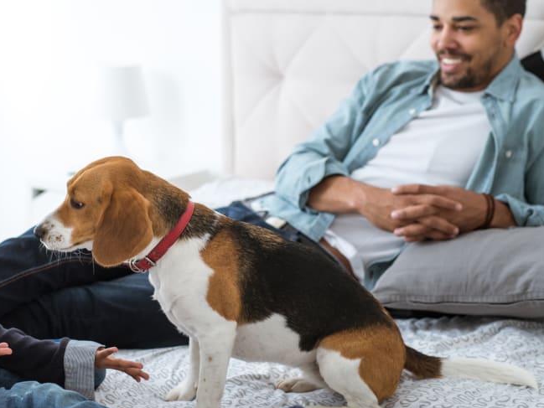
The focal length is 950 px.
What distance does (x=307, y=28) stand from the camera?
3227 millimetres

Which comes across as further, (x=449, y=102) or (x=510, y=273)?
(x=449, y=102)

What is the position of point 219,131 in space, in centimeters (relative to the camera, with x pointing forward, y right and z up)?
(376, -21, 29)

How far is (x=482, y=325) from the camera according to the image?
2365 millimetres

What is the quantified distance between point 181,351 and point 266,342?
1.67 ft

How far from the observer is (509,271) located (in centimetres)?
226

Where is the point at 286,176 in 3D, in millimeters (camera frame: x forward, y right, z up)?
(2755, 40, 80)

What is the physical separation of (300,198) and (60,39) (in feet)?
6.41

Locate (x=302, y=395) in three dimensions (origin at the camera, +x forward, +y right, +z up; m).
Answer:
(1.94, 0.06, -0.39)

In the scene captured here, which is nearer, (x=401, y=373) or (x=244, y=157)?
(x=401, y=373)

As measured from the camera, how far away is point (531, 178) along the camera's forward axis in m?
2.62

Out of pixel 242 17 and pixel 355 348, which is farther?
pixel 242 17

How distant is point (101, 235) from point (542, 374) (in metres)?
1.02

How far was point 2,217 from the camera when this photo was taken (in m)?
4.55

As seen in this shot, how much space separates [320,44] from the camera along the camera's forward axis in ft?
10.5

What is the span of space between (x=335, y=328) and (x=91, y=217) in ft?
1.65

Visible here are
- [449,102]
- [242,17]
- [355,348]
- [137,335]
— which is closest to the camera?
[355,348]

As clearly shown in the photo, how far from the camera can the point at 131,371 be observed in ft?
5.82

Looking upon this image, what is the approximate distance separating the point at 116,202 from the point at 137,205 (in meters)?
0.04

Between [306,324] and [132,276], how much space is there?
0.70 metres

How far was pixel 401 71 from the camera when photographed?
2863 mm

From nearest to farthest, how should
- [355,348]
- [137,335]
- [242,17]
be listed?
[355,348] < [137,335] < [242,17]

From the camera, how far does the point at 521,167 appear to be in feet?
8.51
